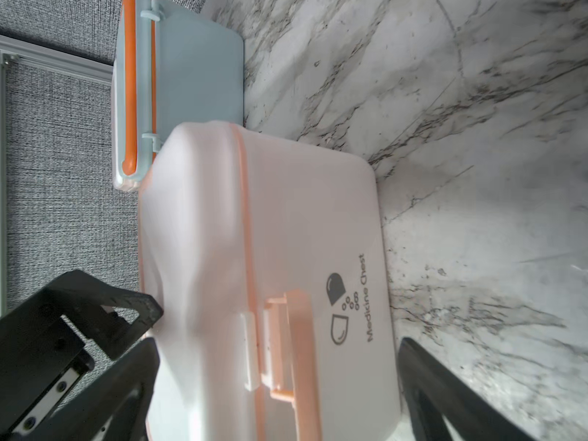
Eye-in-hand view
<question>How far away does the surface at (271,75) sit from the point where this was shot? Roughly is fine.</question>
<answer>around 32 cm</answer>
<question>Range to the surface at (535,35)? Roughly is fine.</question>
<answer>around 14 cm</answer>
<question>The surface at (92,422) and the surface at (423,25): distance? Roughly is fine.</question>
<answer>around 26 cm</answer>
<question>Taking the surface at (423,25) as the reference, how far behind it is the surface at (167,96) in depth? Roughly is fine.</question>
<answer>around 12 cm</answer>
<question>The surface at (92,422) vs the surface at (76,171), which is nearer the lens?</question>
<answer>the surface at (92,422)</answer>
